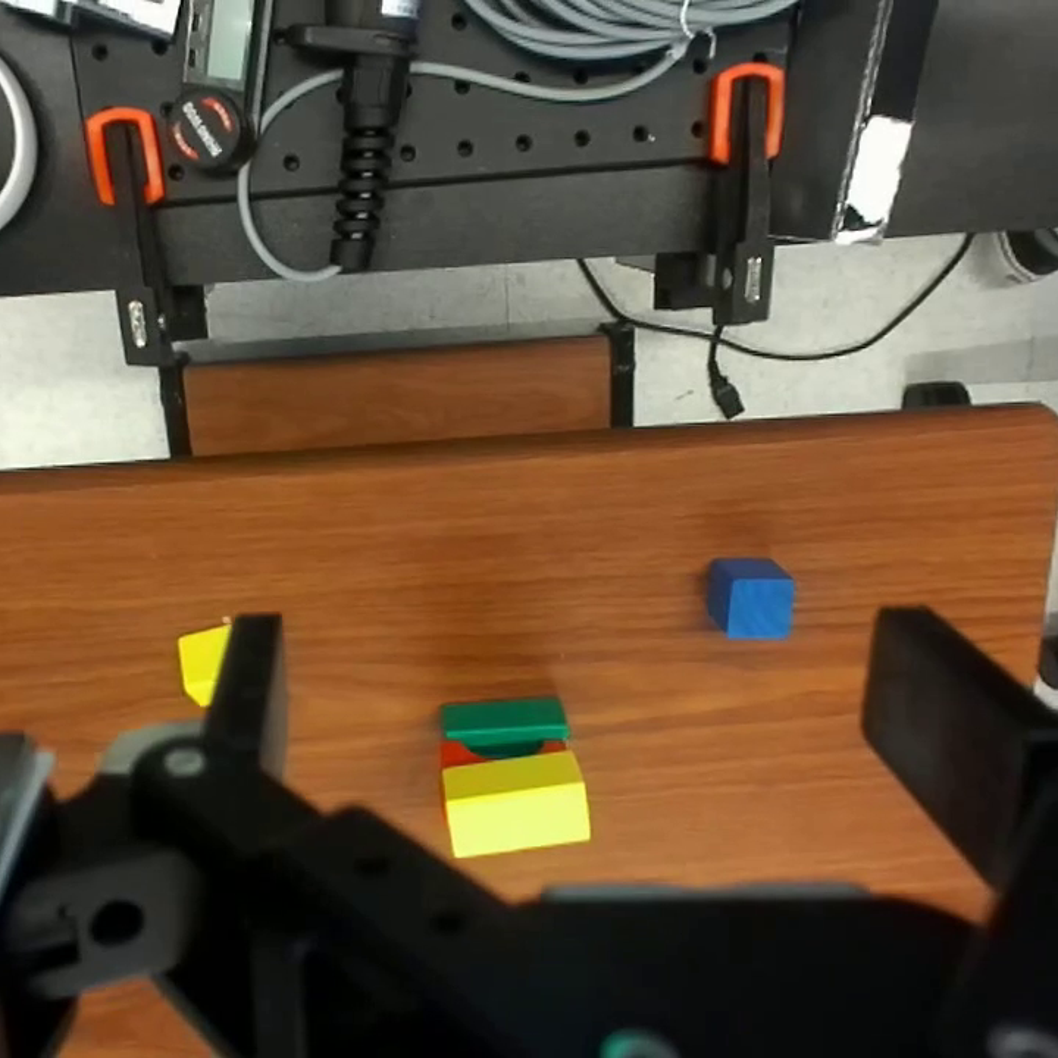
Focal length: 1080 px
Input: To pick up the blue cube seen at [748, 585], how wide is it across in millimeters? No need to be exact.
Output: 39 mm
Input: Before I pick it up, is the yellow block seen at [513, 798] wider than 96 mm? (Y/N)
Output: N
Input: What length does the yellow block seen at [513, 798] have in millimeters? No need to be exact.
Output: 62 mm
